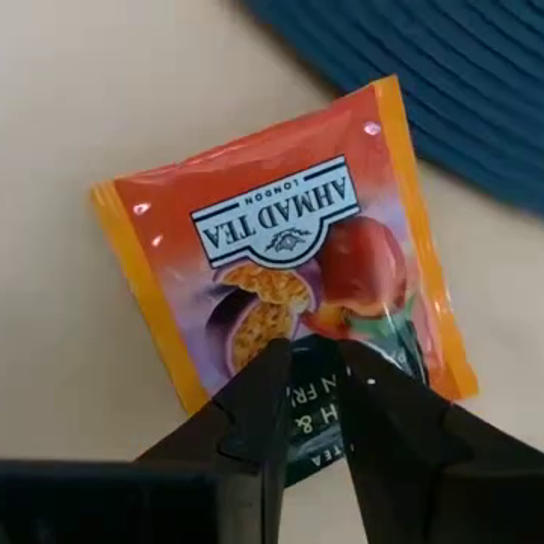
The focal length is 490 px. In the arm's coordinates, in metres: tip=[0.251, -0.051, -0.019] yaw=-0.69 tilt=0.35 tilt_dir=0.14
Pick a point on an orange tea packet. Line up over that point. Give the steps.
Orange tea packet: at (278, 241)
Spot straight below the gripper: (297, 362)
Offset right in the image ~ -0.007 m
Offset up in the image ~ 0.028 m
Image right, in the arm's axes = (cos(yaw), sin(yaw)) = (cos(-0.69), sin(-0.69)) = (0.771, -0.637)
Image up, in the arm's axes = (-sin(yaw), cos(yaw)) = (0.637, 0.771)
Move = offset right * image right + offset up * image up = -0.007 * (0.771, -0.637) + 0.028 * (0.637, 0.771) = (0.012, 0.026) m
Target = tip + move = (0.251, -0.051) + (0.012, 0.026) = (0.263, -0.025) m
Distance to move = sqrt(0.012**2 + 0.026**2) = 0.029 m
Already lined up (within 0.02 m)? 0.029 >= 0.02, so no
